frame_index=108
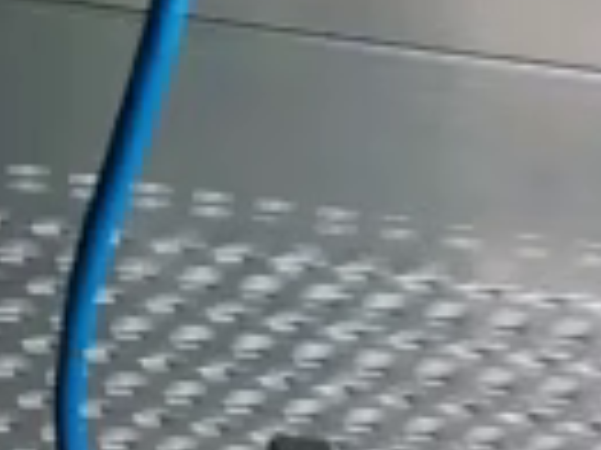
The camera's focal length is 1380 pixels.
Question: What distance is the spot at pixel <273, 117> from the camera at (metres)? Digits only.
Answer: 0.441

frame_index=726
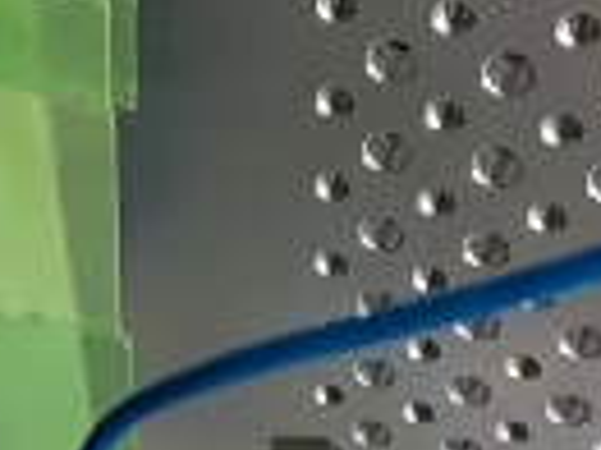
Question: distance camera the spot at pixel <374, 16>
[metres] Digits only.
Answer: 0.250

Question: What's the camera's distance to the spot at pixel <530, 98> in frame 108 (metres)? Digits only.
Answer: 0.444

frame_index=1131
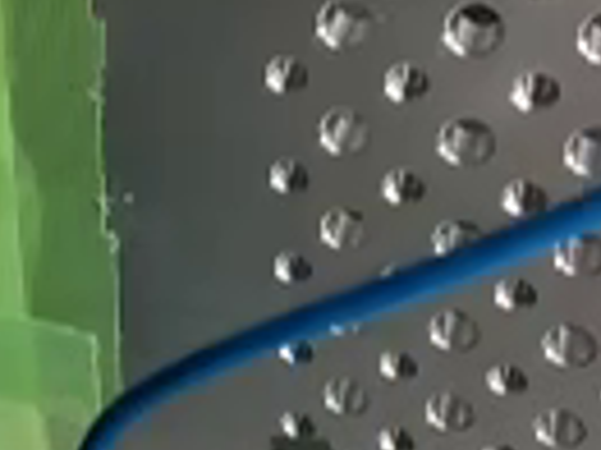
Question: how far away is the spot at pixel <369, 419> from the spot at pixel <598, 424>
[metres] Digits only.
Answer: 0.043

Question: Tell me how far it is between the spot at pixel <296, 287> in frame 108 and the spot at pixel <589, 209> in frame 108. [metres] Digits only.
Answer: 0.094

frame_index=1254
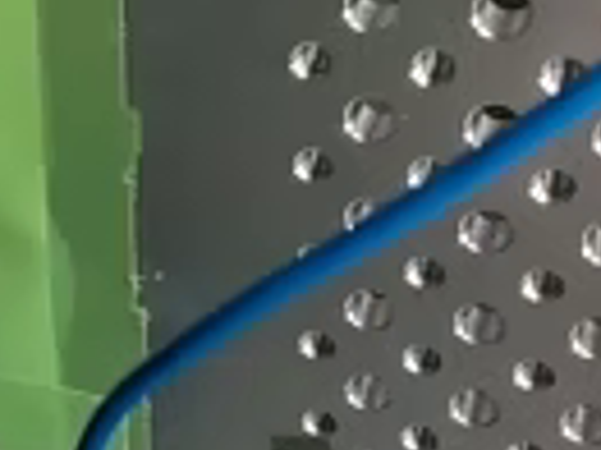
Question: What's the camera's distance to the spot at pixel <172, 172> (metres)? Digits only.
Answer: 0.259

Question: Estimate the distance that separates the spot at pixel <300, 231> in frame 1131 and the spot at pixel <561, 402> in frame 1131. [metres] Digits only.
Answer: 0.059

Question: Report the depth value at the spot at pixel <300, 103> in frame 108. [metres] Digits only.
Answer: 0.440

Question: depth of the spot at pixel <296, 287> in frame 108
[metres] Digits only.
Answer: 0.453

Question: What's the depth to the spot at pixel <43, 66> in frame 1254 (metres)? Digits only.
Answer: 0.254

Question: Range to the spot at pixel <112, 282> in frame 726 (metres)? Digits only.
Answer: 0.311

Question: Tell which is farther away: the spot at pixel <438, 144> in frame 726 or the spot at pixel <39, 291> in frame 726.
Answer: spot at pixel <39, 291> in frame 726

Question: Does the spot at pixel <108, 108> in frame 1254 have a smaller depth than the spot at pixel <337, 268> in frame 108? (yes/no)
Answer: yes

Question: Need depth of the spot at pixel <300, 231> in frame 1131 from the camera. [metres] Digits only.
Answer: 0.259

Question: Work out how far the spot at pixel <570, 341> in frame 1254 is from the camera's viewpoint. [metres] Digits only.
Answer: 0.258

